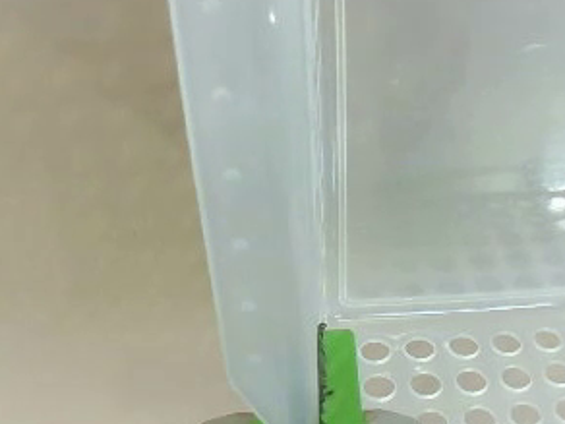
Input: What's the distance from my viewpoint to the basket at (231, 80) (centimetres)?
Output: Around 8.0 centimetres.
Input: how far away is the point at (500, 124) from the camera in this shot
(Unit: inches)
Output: Around 6.8 inches.
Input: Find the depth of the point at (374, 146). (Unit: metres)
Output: Around 0.179 metres.
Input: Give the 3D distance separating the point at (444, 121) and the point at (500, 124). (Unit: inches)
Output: Around 0.6 inches.
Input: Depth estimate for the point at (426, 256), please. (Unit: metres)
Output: Around 0.199 metres.
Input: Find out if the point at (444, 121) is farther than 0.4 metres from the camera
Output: No.
